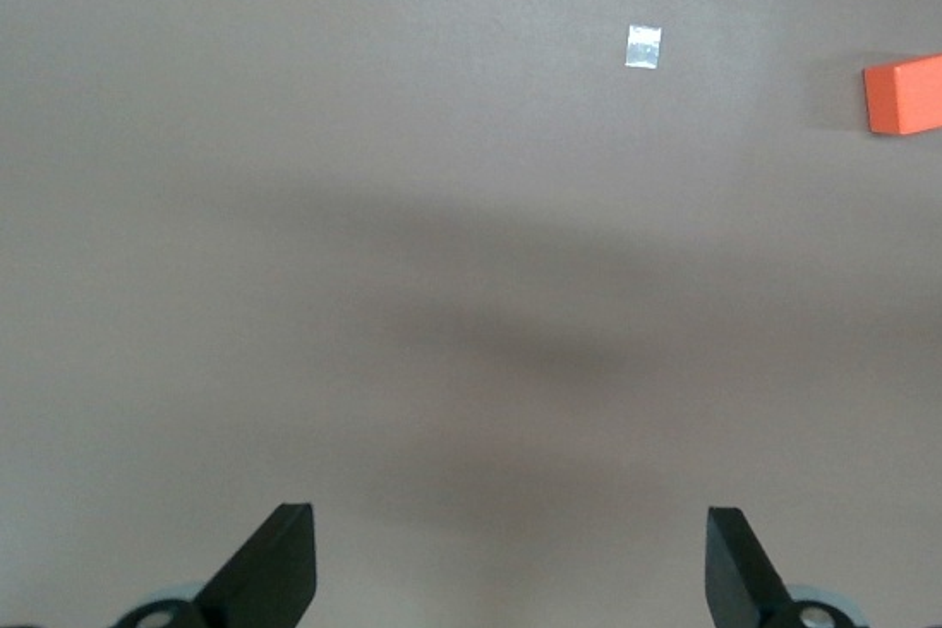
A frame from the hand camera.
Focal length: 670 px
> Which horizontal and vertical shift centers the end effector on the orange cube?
26.8 cm right, 15.9 cm up.
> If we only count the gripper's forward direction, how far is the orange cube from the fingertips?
32.2 cm.
